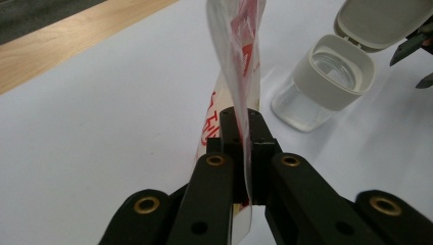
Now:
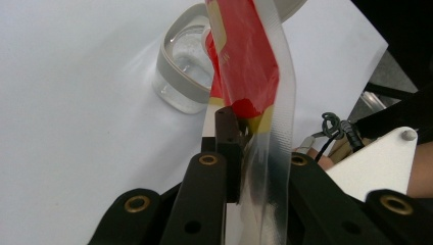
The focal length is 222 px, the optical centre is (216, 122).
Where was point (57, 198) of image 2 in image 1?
hidden
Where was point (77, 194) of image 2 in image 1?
hidden
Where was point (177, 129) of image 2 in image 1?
[293, 144]
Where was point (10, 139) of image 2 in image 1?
[169, 143]
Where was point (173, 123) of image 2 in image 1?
[289, 139]
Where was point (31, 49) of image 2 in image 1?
[182, 80]
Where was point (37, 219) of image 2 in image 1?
hidden
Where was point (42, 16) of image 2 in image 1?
[189, 59]
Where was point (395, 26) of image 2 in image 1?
out of view
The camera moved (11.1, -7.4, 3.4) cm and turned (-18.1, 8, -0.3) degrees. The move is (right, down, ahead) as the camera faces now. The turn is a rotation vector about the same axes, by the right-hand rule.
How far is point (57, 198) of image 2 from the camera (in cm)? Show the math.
In image 1: hidden, so can't triangulate
Estimated depth ~ 22.4 cm
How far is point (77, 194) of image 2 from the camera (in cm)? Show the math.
In image 1: hidden, so can't triangulate
Estimated depth ~ 23.0 cm
